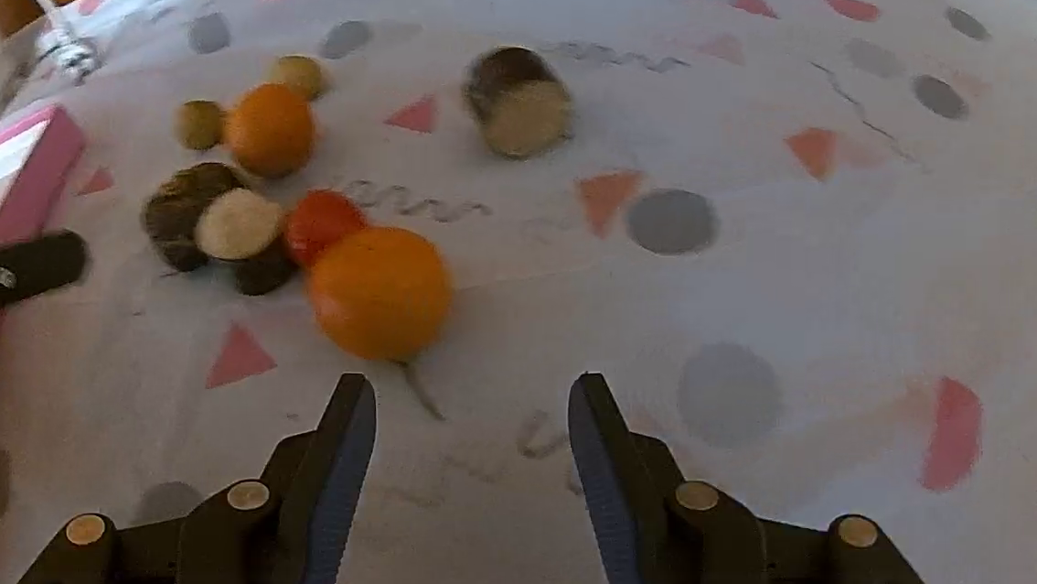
If the image is split into two equal columns numbered 0 and 1 from the left, which holds the patterned cloth at pixel (866, 236), column 1 or column 0? column 1
If this photo were rotated a quarter turn anticlockwise, which part would the patterned cloth at pixel (866, 236) end up in, top or bottom? top
